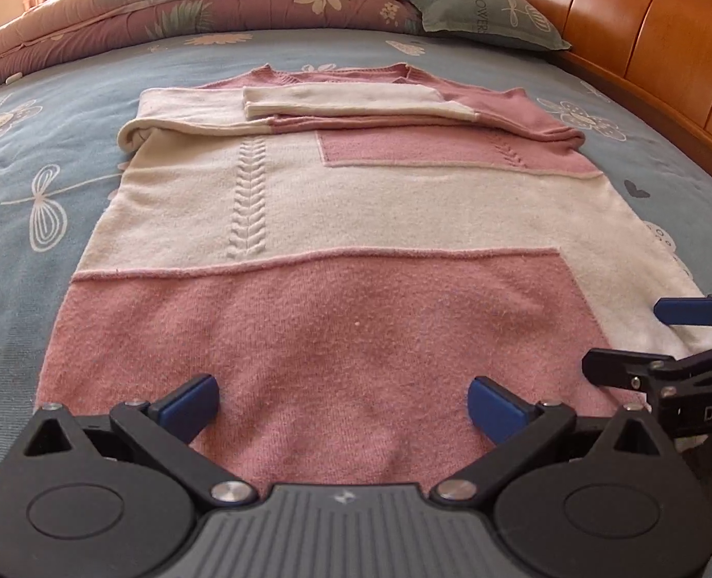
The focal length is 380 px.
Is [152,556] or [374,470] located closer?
[152,556]

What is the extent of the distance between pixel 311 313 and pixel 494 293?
97mm

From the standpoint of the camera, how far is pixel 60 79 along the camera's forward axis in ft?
1.587

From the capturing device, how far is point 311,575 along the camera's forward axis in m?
0.039

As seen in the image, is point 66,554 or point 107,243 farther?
point 107,243

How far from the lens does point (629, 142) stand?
1.497 ft

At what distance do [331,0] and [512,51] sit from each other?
0.510m

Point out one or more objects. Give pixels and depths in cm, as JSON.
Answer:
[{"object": "folded pink floral quilt", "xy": [168, 8], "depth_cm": 65.5}, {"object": "pink-and-cream colour-block knitted sweater", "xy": [349, 209], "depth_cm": 22.8}]

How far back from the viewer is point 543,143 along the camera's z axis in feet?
1.169

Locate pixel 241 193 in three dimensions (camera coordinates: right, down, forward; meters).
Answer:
(-0.075, -0.063, 0.237)

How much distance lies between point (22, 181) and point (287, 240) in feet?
0.908

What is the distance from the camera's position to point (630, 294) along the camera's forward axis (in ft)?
0.696

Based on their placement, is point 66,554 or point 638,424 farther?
point 638,424

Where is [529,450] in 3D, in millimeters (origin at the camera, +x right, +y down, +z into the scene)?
(38, 35, 73)

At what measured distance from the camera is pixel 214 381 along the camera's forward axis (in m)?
0.135

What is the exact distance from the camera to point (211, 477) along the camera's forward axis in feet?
0.202

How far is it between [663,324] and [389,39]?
2.543 feet

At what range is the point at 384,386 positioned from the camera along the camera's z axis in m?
0.156
